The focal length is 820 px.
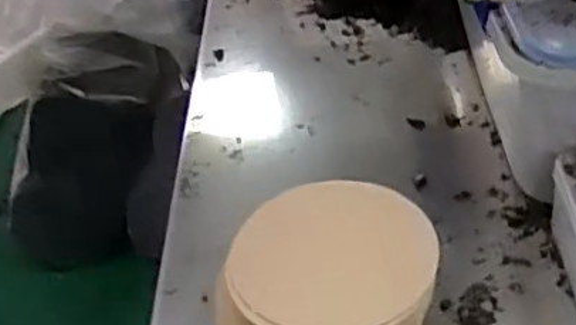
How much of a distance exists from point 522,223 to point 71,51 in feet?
2.795

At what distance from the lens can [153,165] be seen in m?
1.397

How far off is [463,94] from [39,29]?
756 millimetres

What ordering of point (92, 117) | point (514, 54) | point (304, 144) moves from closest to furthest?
point (514, 54)
point (304, 144)
point (92, 117)

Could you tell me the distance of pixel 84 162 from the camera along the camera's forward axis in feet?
4.763

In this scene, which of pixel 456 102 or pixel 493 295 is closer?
pixel 493 295

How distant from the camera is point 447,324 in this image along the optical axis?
1.888 ft

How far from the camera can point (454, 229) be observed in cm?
64.9

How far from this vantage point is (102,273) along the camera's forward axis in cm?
162.5

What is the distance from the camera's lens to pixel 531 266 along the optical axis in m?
0.612

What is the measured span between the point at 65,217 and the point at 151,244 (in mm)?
164

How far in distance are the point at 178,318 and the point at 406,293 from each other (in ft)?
0.626

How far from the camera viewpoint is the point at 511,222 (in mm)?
648

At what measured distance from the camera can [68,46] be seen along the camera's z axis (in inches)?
50.84

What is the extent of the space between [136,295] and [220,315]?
1116 millimetres

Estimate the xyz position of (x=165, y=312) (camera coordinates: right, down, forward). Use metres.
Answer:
(-0.092, 0.114, 0.624)

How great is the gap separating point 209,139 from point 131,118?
24.34 inches

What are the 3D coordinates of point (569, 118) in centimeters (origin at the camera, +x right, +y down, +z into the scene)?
(20.6, -3.2, 58.8)

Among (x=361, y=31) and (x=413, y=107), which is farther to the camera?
(x=361, y=31)

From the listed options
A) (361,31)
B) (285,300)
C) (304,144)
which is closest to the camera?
(285,300)

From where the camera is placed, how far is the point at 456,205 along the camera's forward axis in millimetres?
676

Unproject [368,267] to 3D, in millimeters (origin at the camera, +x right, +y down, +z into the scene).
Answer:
(52, 68, 528)

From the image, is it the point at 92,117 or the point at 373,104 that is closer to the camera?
the point at 373,104
